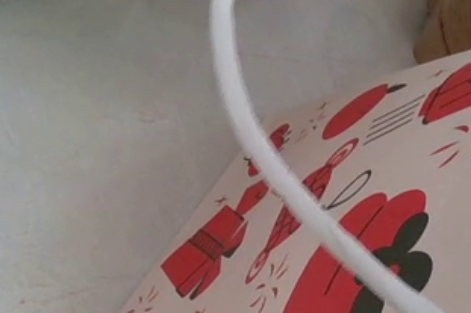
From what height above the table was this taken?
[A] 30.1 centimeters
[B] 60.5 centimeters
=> A
